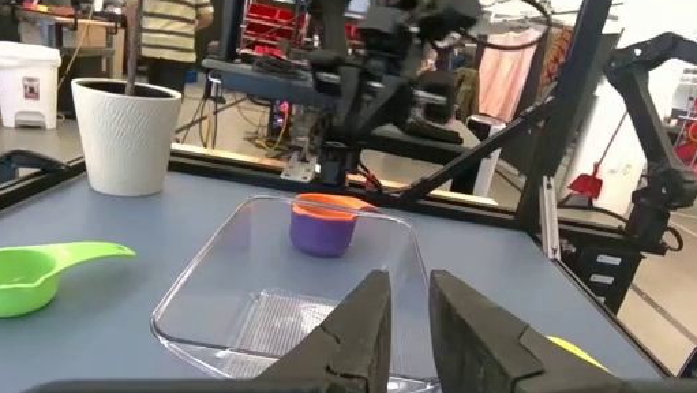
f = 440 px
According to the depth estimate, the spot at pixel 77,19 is 3943 millimetres from the camera.
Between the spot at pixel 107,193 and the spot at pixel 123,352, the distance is 341 millimetres.
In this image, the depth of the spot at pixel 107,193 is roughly 612 millimetres.
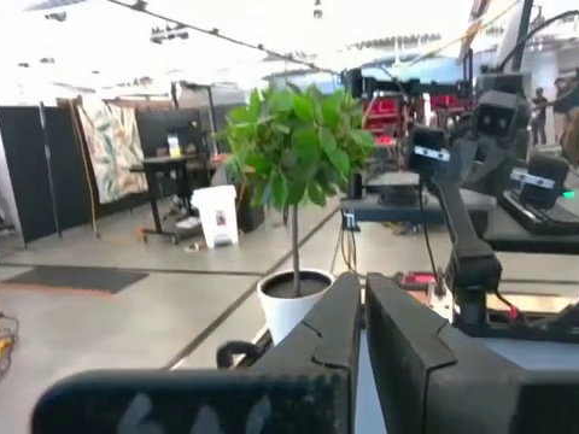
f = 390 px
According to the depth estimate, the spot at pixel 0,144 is 4990 millimetres from the camera.
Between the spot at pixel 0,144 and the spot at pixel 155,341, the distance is 3912 millimetres.
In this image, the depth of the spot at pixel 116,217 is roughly 6133 millimetres.
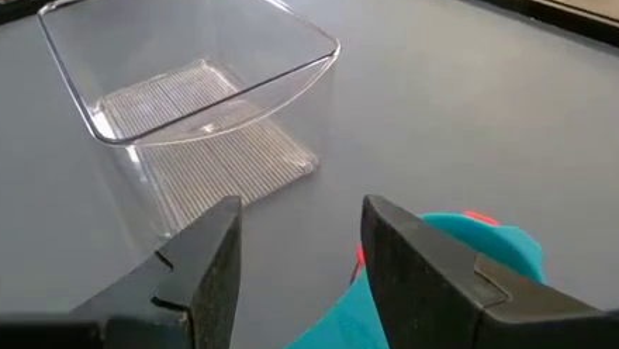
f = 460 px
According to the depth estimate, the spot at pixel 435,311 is 77 millimetres from the camera.
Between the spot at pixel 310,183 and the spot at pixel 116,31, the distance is 243 millimetres.
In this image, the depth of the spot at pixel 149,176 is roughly 277 millimetres.
